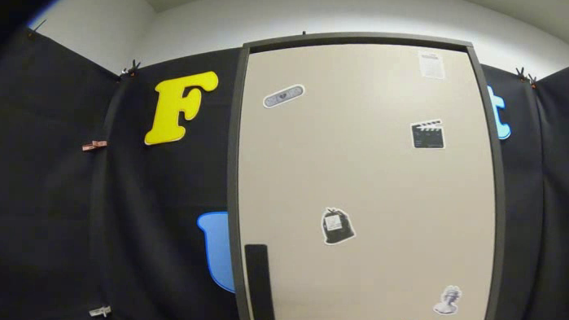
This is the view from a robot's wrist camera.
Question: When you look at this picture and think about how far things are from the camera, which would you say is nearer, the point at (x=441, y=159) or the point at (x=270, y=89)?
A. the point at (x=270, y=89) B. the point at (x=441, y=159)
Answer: B. the point at (x=441, y=159)

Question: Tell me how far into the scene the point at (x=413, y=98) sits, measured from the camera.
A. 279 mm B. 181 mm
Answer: A. 279 mm

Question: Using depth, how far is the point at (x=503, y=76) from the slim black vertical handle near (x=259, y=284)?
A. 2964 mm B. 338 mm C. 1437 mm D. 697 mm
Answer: C. 1437 mm

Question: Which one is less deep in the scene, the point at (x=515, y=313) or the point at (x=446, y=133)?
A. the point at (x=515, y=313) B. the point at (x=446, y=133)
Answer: B. the point at (x=446, y=133)

